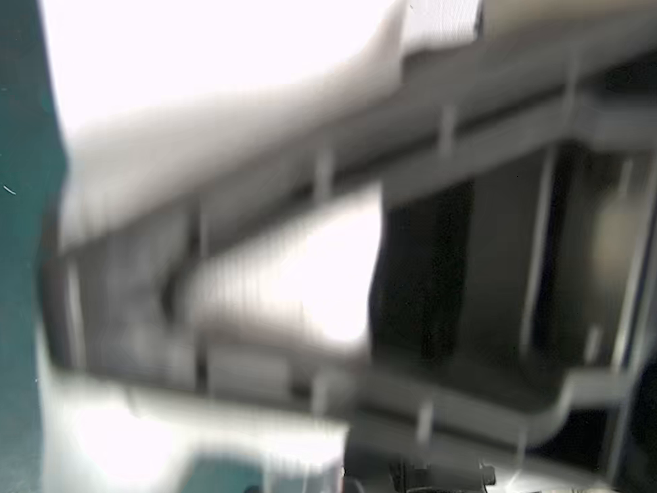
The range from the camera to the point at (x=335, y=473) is 3 inches.
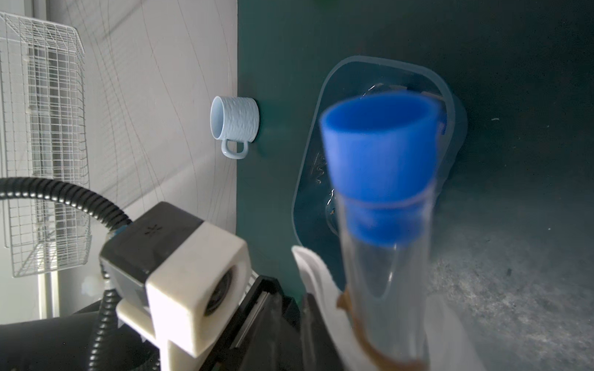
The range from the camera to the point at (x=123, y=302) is 4 inches.
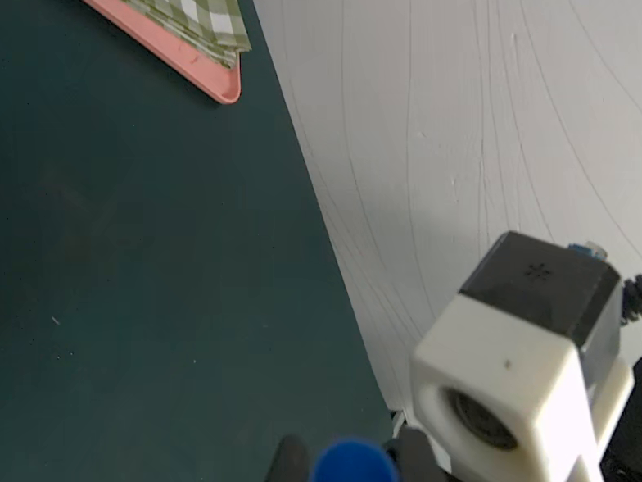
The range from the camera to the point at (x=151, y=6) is 20 inches.
